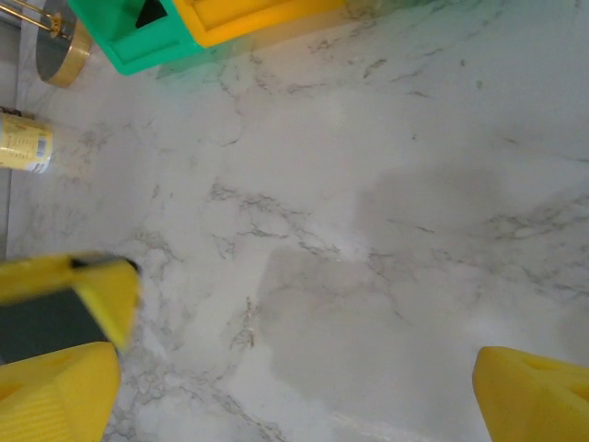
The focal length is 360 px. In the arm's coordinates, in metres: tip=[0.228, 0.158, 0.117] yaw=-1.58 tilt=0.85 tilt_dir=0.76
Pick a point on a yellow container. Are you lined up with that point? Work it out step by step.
Yellow container: pixel (213, 22)
Going straight down, the gripper lands at: (432, 323)
Error right in the picture: about -0.117 m
Error up in the picture: about 0.187 m
Picture right, in the arm's axes = (cos(yaw), sin(yaw)) = (cos(-1.58), sin(-1.58)) = (-0.009, -1.000)
Picture up, in the arm's axes = (-sin(yaw), cos(yaw)) = (1.000, -0.009)
Move = error right * picture right + error up * picture up = -0.117 * (-0.009, -1.000) + 0.187 * (1.000, -0.009) = (0.188, 0.115) m
Goal = tip + move = (0.228, 0.158) + (0.188, 0.115) = (0.416, 0.273) m
Distance to move = sqrt(0.188^2 + 0.115^2) = 0.220 m
Lined up (within 0.02 m)? 0.220 >= 0.02, so no
